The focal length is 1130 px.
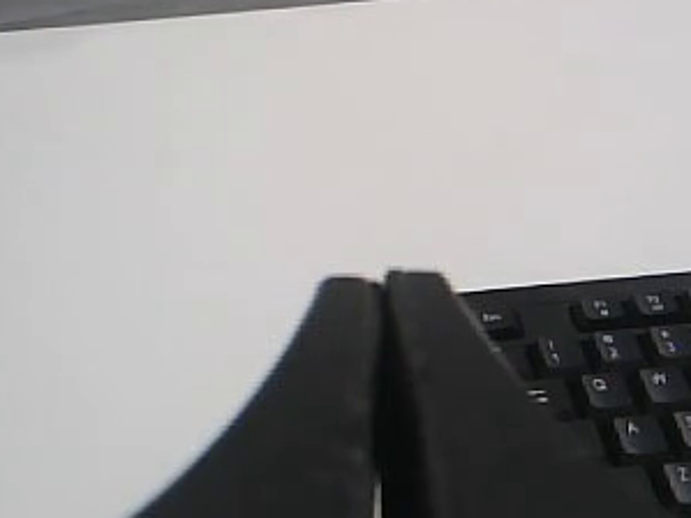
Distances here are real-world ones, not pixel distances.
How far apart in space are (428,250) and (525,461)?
38.1 cm

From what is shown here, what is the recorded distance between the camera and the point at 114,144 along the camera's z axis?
53.3cm

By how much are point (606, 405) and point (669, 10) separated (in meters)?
0.32

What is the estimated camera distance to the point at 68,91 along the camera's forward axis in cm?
57.0

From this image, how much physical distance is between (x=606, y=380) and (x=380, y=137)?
20.0 centimetres

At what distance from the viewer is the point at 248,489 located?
0.08 meters

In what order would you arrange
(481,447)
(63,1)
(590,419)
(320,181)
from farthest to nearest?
(63,1) → (320,181) → (590,419) → (481,447)

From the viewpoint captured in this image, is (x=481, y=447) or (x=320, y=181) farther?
(x=320, y=181)

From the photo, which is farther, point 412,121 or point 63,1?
point 63,1

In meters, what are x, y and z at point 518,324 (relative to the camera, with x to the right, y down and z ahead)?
(0.057, 0.021, 0.380)

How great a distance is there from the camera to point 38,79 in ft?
1.91

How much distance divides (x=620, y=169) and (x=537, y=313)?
5.29 inches

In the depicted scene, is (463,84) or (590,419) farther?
(463,84)

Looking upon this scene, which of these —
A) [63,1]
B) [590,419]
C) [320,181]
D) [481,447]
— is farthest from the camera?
[63,1]

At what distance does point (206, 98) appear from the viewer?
560 millimetres

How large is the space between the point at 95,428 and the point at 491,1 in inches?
13.54

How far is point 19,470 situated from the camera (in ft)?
1.26

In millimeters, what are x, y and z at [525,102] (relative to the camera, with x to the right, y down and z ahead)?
(87, -75, 540)

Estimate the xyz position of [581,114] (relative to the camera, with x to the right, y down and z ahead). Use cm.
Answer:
(11.1, -6.8, 53.0)

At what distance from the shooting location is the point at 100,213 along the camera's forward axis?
0.49 m

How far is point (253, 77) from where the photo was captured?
22.56 inches

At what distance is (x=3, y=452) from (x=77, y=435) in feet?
0.08

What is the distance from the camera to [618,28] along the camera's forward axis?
0.59 m
